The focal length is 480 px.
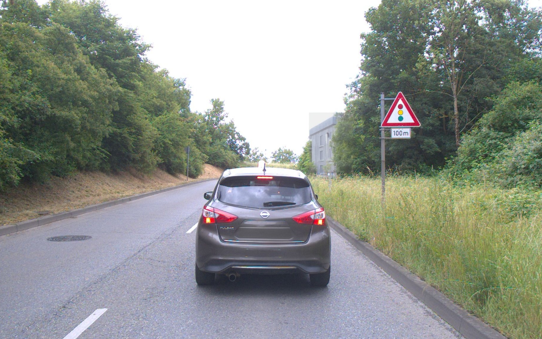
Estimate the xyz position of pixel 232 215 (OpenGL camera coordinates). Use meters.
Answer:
(-0.47, -0.54, -5.87)

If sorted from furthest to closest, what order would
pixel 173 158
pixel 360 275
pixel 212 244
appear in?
pixel 173 158
pixel 360 275
pixel 212 244

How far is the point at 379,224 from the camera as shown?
8883 mm

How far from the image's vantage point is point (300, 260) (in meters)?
5.71

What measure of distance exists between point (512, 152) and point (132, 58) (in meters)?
18.7

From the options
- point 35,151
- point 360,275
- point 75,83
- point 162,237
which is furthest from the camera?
point 75,83

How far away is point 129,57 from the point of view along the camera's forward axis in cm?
2570

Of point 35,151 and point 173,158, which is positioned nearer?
point 35,151

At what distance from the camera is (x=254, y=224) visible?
5.80 m

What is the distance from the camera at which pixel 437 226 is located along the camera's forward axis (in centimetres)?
636

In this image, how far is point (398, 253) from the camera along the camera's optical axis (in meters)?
7.58

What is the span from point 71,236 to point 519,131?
62.8 feet

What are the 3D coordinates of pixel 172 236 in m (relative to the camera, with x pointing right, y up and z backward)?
(-2.18, -1.42, -10.63)

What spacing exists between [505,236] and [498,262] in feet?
3.96

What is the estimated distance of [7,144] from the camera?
12.5 metres

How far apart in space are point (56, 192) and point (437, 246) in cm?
1495

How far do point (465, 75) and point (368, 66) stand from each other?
281 inches

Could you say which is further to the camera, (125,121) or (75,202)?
(125,121)

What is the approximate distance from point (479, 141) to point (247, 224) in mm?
19121

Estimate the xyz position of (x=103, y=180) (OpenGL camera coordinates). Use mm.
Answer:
(-8359, -521, -24062)

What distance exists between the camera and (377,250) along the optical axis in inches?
331

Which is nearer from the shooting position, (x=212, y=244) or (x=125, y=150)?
(x=212, y=244)

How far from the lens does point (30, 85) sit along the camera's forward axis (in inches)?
561
